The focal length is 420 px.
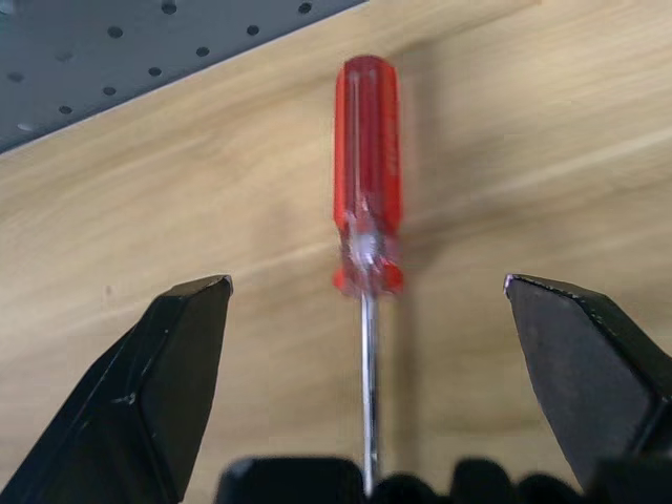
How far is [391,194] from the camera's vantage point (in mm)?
137

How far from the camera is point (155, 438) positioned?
0.213 ft

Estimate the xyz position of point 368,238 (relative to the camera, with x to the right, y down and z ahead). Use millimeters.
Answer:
(10, -5, 131)

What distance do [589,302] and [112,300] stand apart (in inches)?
6.84

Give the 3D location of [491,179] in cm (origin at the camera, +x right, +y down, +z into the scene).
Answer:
(5.2, -2.5, 13.7)

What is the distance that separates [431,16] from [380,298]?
4.51 inches

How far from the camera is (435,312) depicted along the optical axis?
5.03 inches

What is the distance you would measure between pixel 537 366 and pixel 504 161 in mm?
75

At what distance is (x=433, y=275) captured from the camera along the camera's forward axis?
0.431 ft

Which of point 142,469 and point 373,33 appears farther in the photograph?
point 373,33

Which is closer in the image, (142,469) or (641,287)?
(142,469)

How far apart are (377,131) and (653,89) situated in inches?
3.49

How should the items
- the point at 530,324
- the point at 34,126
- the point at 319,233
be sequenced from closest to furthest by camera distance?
the point at 530,324
the point at 319,233
the point at 34,126

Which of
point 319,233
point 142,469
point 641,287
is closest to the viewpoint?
point 142,469

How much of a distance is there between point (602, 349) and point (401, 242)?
77 mm

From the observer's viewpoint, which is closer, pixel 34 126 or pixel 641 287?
pixel 641 287

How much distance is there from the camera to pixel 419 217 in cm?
14.1

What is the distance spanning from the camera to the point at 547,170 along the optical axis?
134 mm

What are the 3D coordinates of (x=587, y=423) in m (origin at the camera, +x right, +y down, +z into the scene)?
(0.045, 0.030, 0.072)

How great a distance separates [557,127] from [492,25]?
49mm

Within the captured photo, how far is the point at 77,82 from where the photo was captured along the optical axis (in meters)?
0.191

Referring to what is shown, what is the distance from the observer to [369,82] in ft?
0.489

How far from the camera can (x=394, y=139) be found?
5.69 inches
